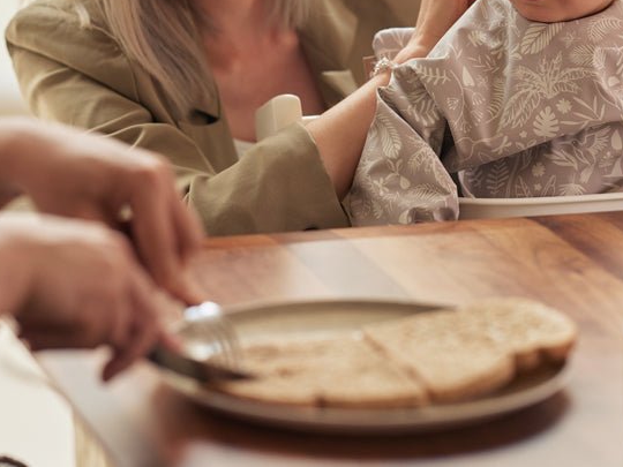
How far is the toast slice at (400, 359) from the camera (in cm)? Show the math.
Edges: (224, 389), (576, 331)
Physical size ≈ 20.4 cm
Size in pixels = √((576 - 224)² + (389 - 331)²) = 357 px
Focal length ≈ 2180 px
Depth = focal length × physical size / size in pixels = 2180 × 20.4 / 357 = 124.6 cm
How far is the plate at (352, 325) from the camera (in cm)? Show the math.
Edges: (164, 373), (567, 373)
Physical size ≈ 22.1 cm
Size in pixels = 567 - 164 = 403 px
Depth = focal length × physical size / size in pixels = 2180 × 22.1 / 403 = 119.5 cm
